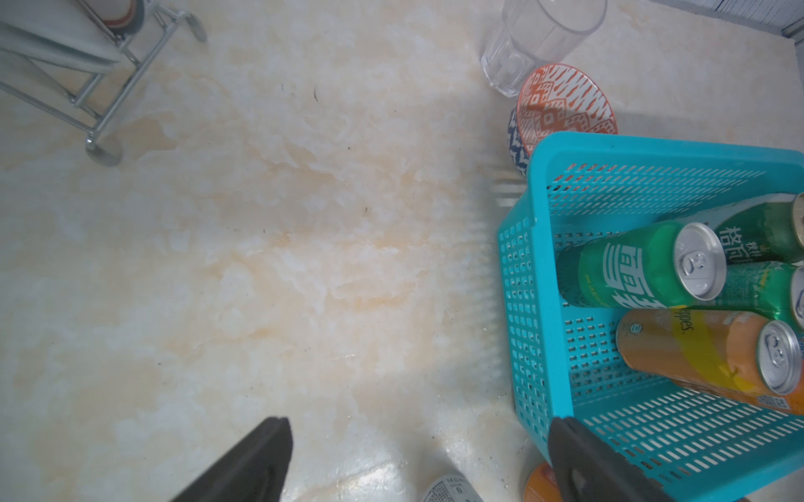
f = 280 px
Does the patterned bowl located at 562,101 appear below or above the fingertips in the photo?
above
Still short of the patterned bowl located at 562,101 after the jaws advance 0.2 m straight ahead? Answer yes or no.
yes
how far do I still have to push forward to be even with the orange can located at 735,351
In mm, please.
104
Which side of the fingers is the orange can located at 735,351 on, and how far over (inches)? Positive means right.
10.0
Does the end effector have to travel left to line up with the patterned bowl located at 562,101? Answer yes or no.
no
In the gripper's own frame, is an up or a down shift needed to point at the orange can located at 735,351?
down
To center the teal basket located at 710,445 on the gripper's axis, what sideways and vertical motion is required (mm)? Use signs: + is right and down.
(269, 161)
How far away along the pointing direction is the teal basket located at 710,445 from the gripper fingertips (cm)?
9.2
